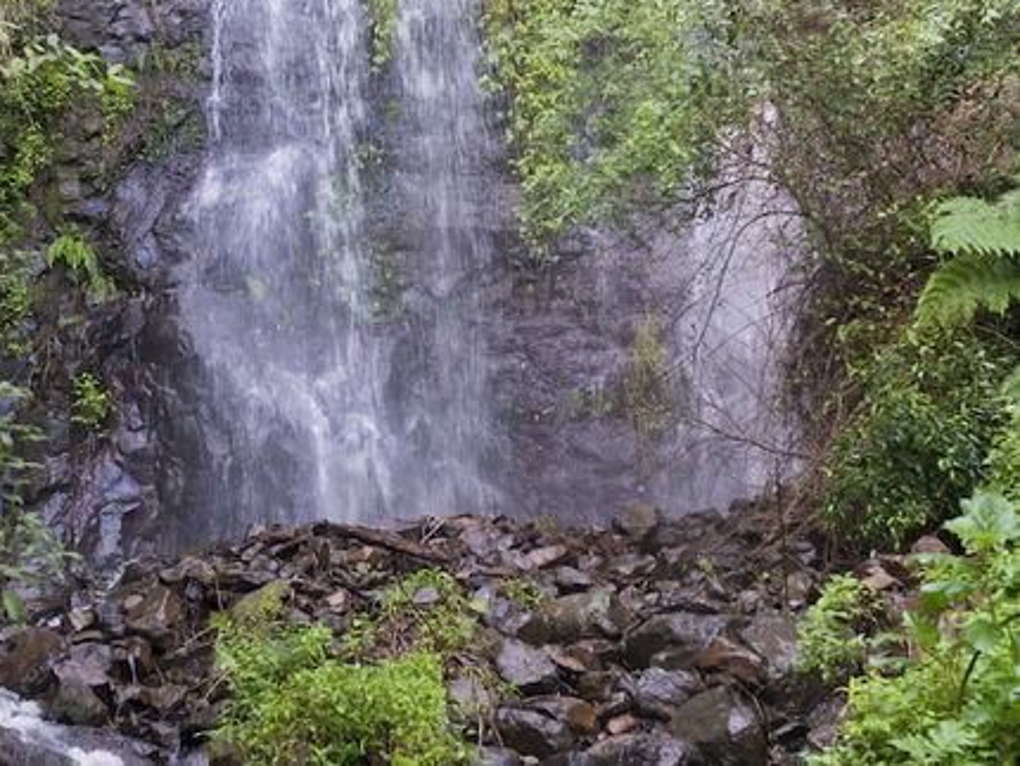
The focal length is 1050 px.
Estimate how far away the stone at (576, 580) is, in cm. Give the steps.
Edges: (554, 579), (592, 578)
Actual size ≈ 24.6 cm
Apparent size = sqrt((592 - 554)^2 + (579 - 578)^2) = 38 px
Depth = focal length * actual size / apparent size = 1050 * 24.6 / 38 = 679.7 cm
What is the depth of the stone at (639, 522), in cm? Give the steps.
Edges: (613, 520), (660, 519)
Actual size ≈ 37.2 cm
Apparent size = sqrt((660 - 613)^2 + (520 - 519)^2) = 47 px
Depth = focal length * actual size / apparent size = 1050 * 37.2 / 47 = 831.1 cm
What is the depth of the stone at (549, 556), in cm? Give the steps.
Edges: (527, 561), (567, 549)
Actual size ≈ 28.5 cm
Apparent size = sqrt((567 - 527)^2 + (561 - 549)^2) = 42 px
Depth = focal length * actual size / apparent size = 1050 * 28.5 / 42 = 712.5 cm
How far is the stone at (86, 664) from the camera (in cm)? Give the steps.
Edges: (54, 669), (111, 669)
Actual size ≈ 32.0 cm
Apparent size = 111 - 54 = 57 px
Depth = focal length * actual size / apparent size = 1050 * 32.0 / 57 = 589.5 cm
